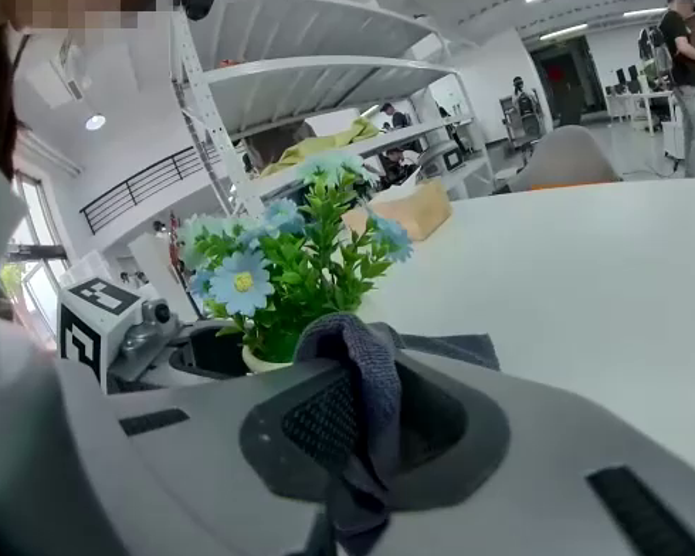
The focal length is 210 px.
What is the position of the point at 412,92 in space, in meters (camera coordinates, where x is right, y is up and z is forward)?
(0.558, 1.727, 1.503)

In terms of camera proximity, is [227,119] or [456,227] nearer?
[456,227]

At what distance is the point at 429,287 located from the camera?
23.8cm

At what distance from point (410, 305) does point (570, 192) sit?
0.346 metres

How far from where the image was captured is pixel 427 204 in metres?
0.341

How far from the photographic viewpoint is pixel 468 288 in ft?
0.660

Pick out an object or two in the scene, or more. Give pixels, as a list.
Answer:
- dark grey-blue cloth (365, 386)

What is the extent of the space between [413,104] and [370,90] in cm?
81.0

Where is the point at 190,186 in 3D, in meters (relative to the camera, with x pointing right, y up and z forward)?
(-4.578, 2.431, 5.228)

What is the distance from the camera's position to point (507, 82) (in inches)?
102.98

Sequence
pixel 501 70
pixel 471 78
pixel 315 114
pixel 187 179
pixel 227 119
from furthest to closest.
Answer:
pixel 187 179
pixel 471 78
pixel 501 70
pixel 315 114
pixel 227 119

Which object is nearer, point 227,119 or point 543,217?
point 543,217

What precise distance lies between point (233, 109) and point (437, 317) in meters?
1.148

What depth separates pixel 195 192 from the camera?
17.450 feet

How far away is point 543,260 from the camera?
0.169 meters

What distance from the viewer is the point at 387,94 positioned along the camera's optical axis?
1.360 m

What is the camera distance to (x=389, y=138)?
0.856m

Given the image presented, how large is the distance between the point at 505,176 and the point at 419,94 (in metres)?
1.172
